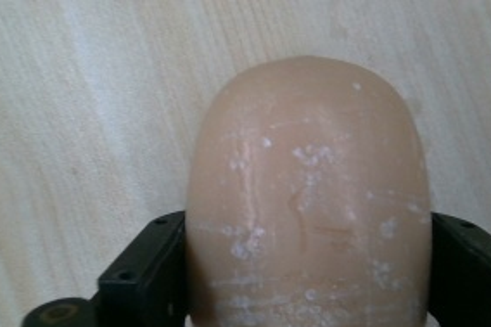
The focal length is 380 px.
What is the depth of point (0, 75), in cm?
10.3
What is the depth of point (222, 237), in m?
0.071
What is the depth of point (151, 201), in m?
0.106
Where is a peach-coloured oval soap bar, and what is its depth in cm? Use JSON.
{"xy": [310, 232], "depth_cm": 6.8}
